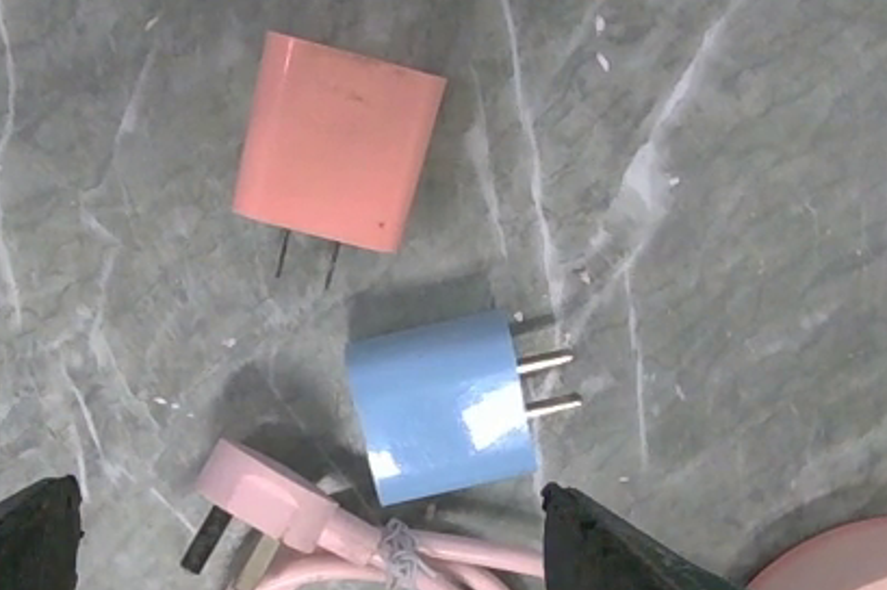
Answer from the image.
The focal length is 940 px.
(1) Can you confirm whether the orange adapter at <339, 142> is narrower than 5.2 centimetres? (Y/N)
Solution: Y
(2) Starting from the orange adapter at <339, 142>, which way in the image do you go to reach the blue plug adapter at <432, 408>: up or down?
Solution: down
